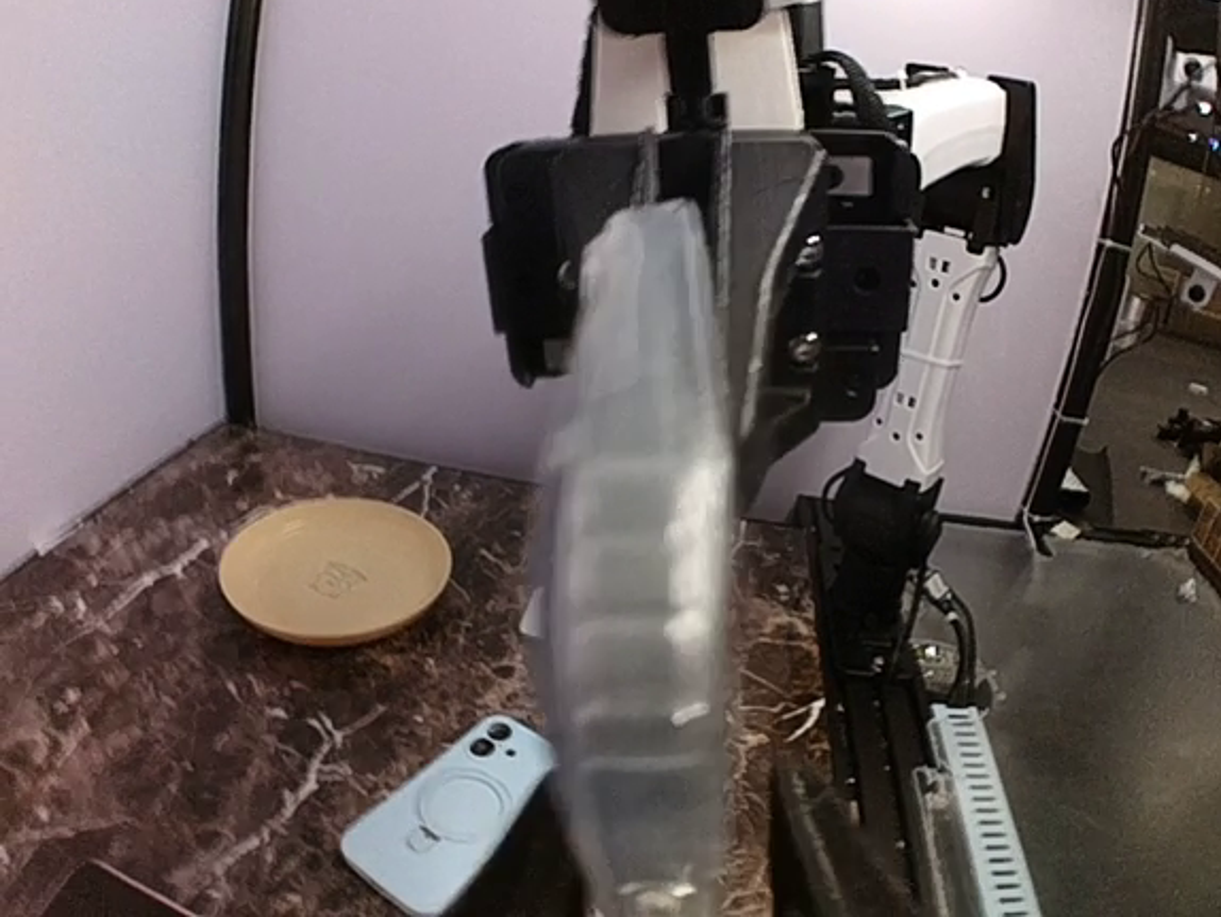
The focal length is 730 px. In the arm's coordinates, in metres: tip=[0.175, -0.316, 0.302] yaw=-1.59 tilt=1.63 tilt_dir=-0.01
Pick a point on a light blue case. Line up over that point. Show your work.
Light blue case: at (422, 843)
Going straight down, the gripper lands: below the picture
Offset right in the picture: about -0.104 m
Offset up in the picture: about 0.166 m
Picture right, in the arm's axes = (cos(yaw), sin(yaw)) = (cos(-1.59), sin(-1.59)) = (-0.019, -1.000)
Picture up, in the arm's axes = (-sin(yaw), cos(yaw)) = (1.000, -0.019)
Move = offset right * picture right + offset up * picture up = -0.104 * (-0.019, -1.000) + 0.166 * (1.000, -0.019) = (0.168, 0.101) m
New position = tip + move = (0.175, -0.316) + (0.168, 0.101) = (0.343, -0.215) m
Distance to move = sqrt(0.168^2 + 0.101^2) = 0.196 m
Lined up to begin with (within 0.02 m)? 0.196 >= 0.02, so no
